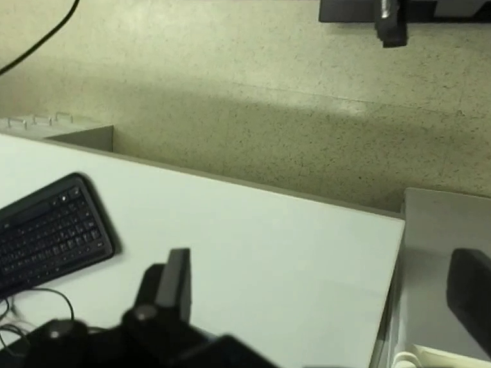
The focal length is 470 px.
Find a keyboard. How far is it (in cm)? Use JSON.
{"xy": [32, 243], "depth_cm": 89.7}
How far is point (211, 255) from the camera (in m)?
0.775
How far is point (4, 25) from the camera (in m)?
1.847
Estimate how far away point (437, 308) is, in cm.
63.8
